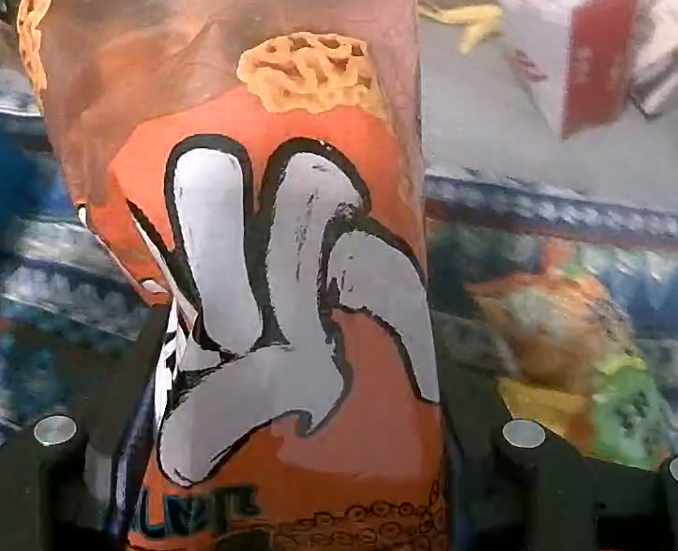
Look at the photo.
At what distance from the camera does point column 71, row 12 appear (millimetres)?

81 millimetres

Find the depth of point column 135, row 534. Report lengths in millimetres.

75 millimetres

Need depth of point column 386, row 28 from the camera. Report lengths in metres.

0.093 metres

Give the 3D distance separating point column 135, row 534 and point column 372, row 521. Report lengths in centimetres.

3.4 centimetres

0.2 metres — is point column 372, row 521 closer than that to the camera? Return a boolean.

True

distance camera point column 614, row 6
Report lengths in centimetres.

55.7 centimetres

